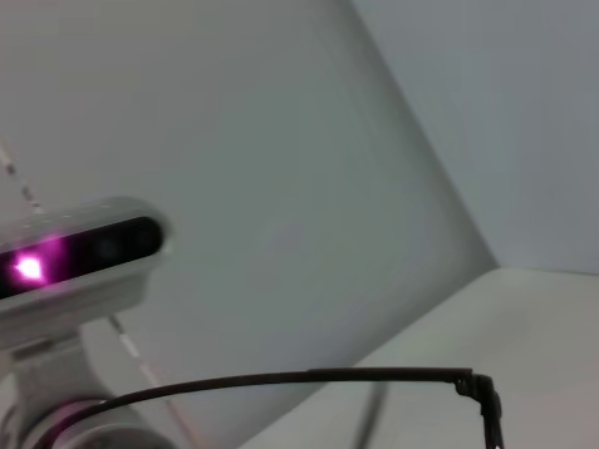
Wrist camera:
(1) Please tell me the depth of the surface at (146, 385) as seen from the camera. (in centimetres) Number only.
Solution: 69.5
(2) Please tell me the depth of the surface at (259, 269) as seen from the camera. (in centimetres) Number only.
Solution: 74.0
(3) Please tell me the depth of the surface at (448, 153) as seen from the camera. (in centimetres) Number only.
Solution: 80.8
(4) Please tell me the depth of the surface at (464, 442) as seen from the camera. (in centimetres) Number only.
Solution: 56.4
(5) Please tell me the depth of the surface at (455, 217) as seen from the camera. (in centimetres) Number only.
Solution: 83.5
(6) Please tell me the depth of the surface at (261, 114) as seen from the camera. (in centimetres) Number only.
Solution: 74.2
